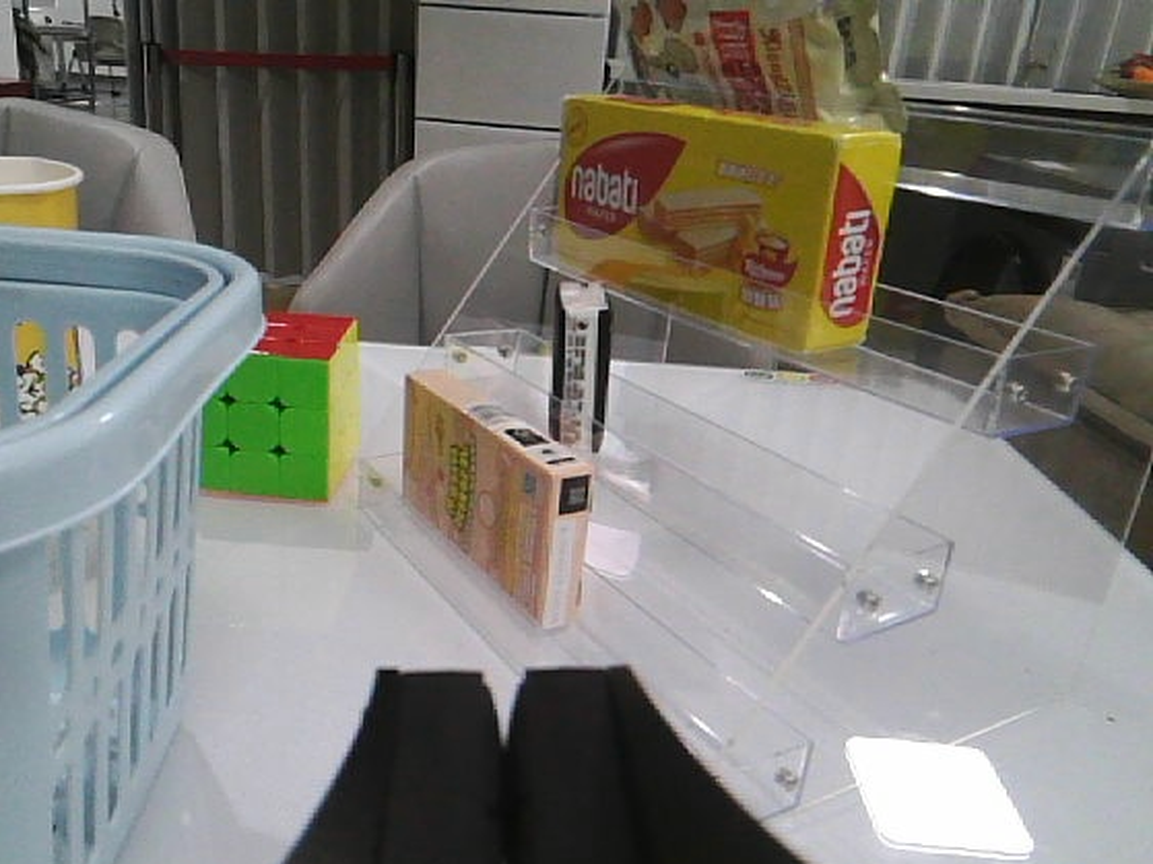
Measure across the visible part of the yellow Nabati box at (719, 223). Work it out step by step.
True size ~ 9.1 cm
Edge pixels: (708, 318), (734, 111)
Size in pixels = sqrt((734 - 708)**2 + (318 - 111)**2) = 209 px
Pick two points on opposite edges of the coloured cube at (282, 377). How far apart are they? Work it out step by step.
True size ~ 11.4 cm
Edge pixels: (278, 496), (285, 313)
Size in pixels = sqrt((285 - 278)**2 + (496 - 313)**2) = 183 px
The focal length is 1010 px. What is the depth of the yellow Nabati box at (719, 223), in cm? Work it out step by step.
Distance from the camera = focal length * true size / size in pixels = 1010 * 9.1 / 209 = 44.0 cm
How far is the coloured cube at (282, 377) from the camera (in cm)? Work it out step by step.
Distance from the camera = focal length * true size / size in pixels = 1010 * 11.4 / 183 = 62.9 cm
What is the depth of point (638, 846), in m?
0.085
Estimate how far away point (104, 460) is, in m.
0.216
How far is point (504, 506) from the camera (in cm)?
49.2
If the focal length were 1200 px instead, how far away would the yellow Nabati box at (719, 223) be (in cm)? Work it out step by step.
Distance from the camera = focal length * true size / size in pixels = 1200 * 9.1 / 209 = 52.2 cm
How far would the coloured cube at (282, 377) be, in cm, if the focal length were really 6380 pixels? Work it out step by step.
Distance from the camera = focal length * true size / size in pixels = 6380 * 11.4 / 183 = 397.4 cm
